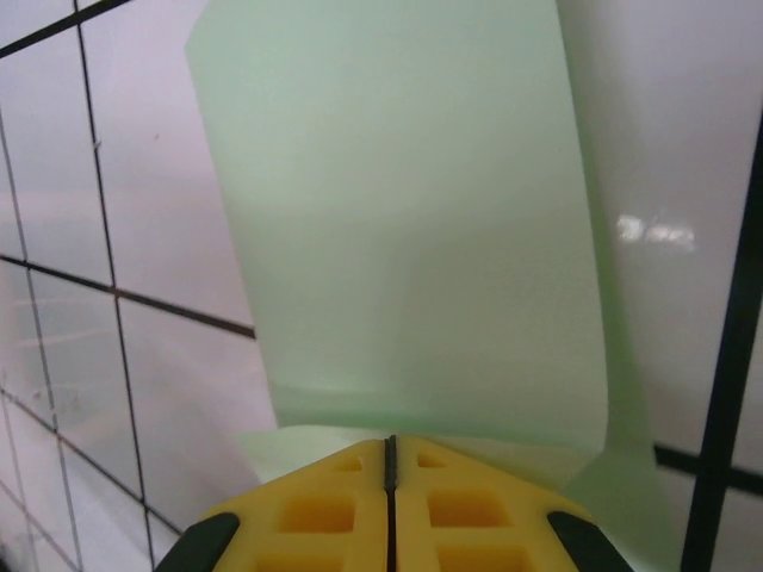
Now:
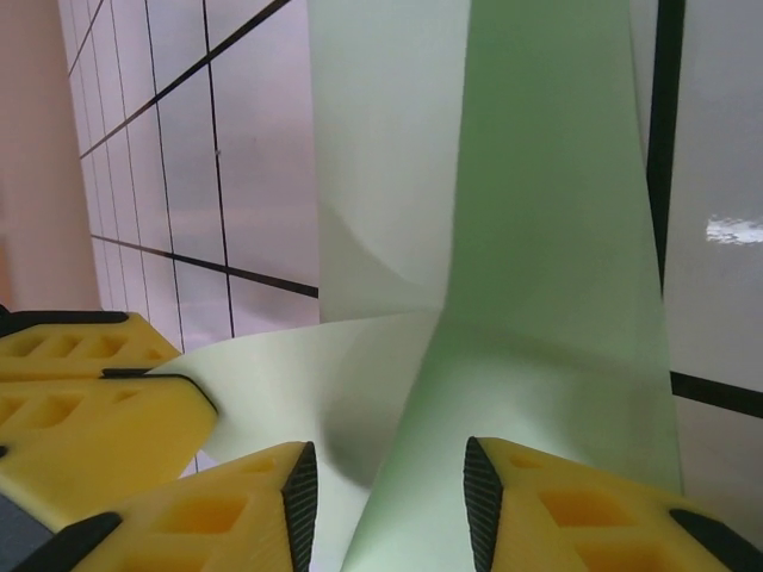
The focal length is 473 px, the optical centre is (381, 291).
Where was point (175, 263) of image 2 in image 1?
[31, 276]
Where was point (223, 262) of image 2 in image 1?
[109, 281]
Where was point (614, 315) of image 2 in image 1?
[680, 401]
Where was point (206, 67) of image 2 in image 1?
[74, 30]
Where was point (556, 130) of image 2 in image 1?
[615, 182]
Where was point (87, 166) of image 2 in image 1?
out of view
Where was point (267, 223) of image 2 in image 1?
[177, 241]
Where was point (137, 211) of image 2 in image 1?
out of view
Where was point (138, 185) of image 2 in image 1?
out of view
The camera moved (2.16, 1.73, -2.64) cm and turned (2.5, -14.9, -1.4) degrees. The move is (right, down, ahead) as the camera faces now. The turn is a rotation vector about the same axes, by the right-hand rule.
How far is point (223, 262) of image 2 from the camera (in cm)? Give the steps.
Same point in image 1: (109, 281)
Lens distortion: small
Corrected for the turn = (109, 281) rotated by (-2.5, 14.9, 1.4) degrees = (254, 297)
Disparity in y = 297 - 262 = 35 px
Pixels from centre = 297 - 291 = 6 px
Depth = (focal length * move down - pixels from centre * move ahead) / disparity = (473 * 1.73 - 6 * (-2.64)) / 35 = (818.29 - (-15.84)) / 35 = 834.13 / 35 = 23.8 cm
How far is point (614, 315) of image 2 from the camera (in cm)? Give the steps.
Same point in image 1: (680, 401)
Lens distortion: small
Corrected for the turn = (680, 401) rotated by (-2.5, 14.9, 1.4) degrees = (894, 464)
Disparity in x = 894 - 614 = 280 px
Pixels from centre = 894 - 381 = 513 px
Depth = (focal length * move right - pixels from centre * move ahead) / disparity = (473 * 2.16 - 513 * (-2.64)) / 280 = (1021.68 - (-1354.32)) / 280 = 2376 / 280 = 8.5 cm
